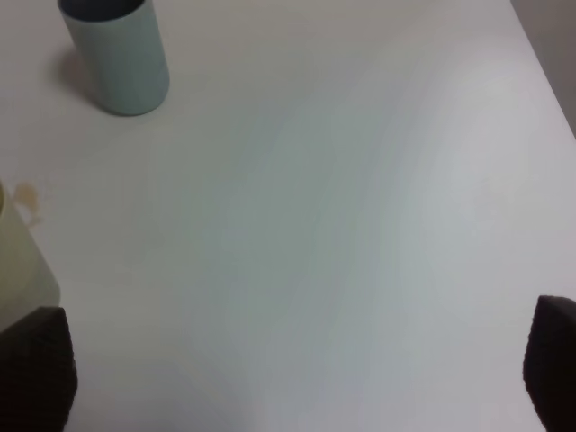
what correction lines the end effector up with the teal cup at [118, 55]? horizontal and vertical
For the TCP to aim directly at the teal cup at [118, 55], the required in-plane correction is 12.8 cm to the left and 3.2 cm up.

What side-to-side motion aligns the claw with the green cup at [17, 261]?
The lateral offset of the green cup at [17, 261] from the gripper fingertips is 15.0 cm to the left.

Advance the TCP 8.6 cm along its approach direction: would it remain short of the green cup at [17, 261]? Yes or no?
Yes

How far forward of the tool tip is the teal cup at [118, 55], along the tool axis?
Only counting the approach direction, the teal cup at [118, 55] is forward of the fingertip plane by 32.3 cm.

